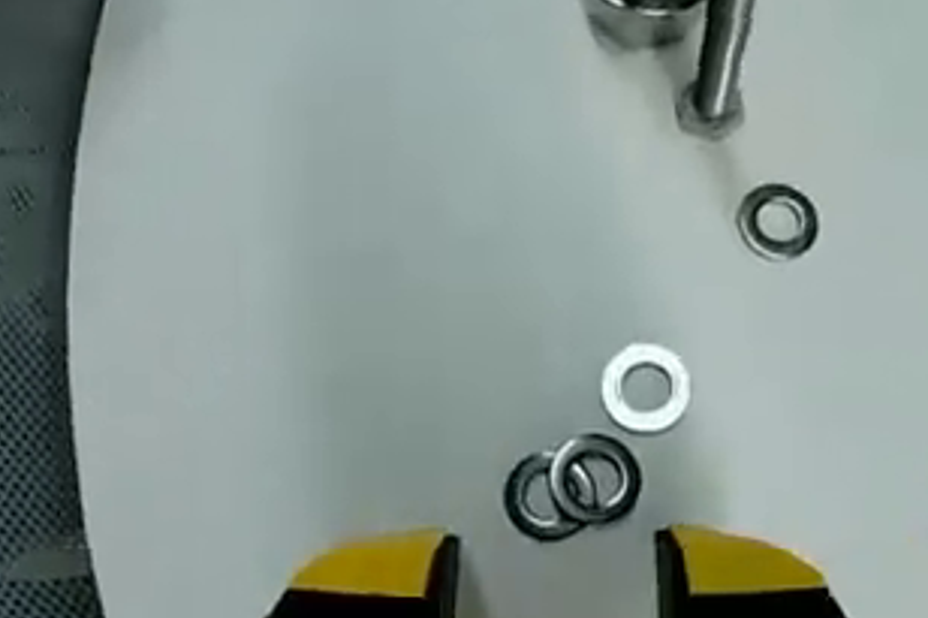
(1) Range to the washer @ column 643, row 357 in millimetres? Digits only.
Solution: 137
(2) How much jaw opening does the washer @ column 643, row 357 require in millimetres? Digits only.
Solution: 18
